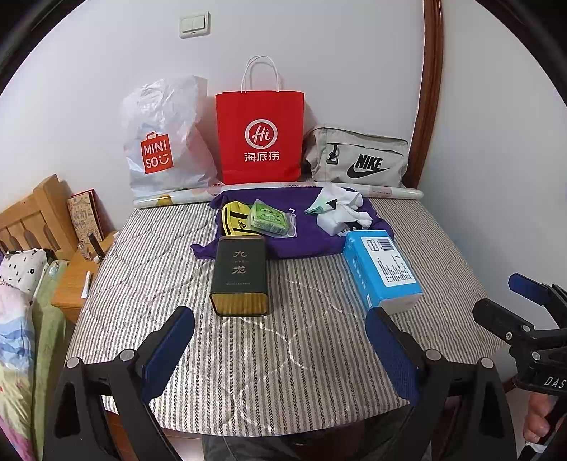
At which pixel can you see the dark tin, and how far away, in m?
[241, 276], 0.297 m

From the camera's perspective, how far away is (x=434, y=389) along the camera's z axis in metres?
0.044

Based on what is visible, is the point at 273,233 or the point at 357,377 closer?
the point at 357,377

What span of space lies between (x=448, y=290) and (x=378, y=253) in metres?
0.210

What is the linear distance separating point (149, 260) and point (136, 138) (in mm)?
323

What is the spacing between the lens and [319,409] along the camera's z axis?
8.14 inches

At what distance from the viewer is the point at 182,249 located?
0.422 meters

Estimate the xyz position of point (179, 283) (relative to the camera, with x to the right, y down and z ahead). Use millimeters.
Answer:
(-186, 92, 354)

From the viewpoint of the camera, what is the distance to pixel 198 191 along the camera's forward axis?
53.8 centimetres

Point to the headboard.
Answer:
(33,217)

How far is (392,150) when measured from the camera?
606mm

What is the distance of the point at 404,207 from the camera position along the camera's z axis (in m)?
0.610

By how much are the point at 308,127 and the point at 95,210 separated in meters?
0.856

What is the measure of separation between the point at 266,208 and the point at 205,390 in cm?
34.7

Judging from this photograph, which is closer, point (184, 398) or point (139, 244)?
point (184, 398)

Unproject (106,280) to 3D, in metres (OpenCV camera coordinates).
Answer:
(-0.365, 0.094, 0.336)

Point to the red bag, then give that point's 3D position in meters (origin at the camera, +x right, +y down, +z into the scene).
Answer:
(260, 136), at (-0.059, -0.250, 0.548)

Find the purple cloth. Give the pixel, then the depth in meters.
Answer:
(305, 238), 0.407 meters

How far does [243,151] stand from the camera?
568 mm

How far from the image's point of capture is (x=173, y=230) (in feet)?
1.538

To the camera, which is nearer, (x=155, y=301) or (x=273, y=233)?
(x=155, y=301)
